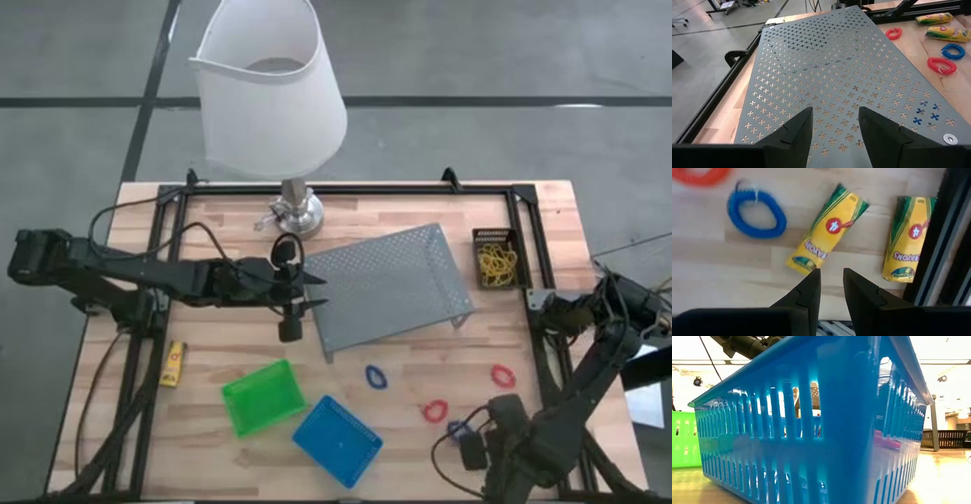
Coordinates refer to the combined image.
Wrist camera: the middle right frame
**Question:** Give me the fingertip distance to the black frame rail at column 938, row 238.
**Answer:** 135 mm

